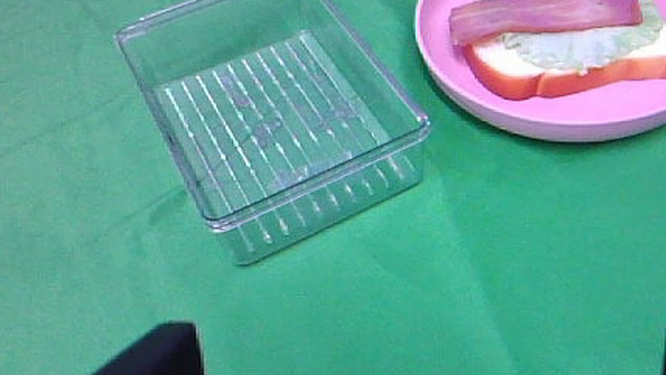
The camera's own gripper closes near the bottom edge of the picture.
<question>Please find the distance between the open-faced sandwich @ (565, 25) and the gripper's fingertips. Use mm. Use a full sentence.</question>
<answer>The distance separating the open-faced sandwich @ (565, 25) from the fingertips is 415 mm.</answer>
